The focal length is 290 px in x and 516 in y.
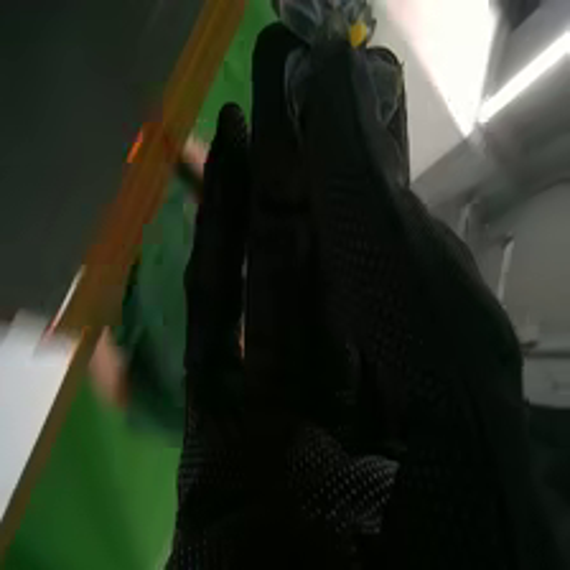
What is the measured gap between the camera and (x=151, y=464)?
1.144 m

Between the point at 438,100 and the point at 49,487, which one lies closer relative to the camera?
the point at 49,487

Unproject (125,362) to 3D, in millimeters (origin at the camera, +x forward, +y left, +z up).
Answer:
(834, 472, -131)

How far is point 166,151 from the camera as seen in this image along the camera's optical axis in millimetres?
369

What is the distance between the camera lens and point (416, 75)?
9.901 feet

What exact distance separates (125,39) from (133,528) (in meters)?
1.213

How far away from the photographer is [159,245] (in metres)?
0.839

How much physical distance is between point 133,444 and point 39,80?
1.166 m

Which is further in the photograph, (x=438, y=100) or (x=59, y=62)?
(x=438, y=100)

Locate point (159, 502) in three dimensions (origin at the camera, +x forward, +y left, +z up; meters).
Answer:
(1.146, 0.516, -0.496)

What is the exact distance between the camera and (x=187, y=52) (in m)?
0.319

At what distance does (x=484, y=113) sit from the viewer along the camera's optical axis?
9.780 feet

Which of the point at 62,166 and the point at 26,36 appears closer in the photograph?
the point at 26,36

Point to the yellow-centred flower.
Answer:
(357, 31)

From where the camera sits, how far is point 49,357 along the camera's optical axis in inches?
9.95

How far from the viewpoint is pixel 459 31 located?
268.8cm

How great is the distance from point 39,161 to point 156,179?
8.12 inches

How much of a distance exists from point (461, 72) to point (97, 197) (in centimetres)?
343.1
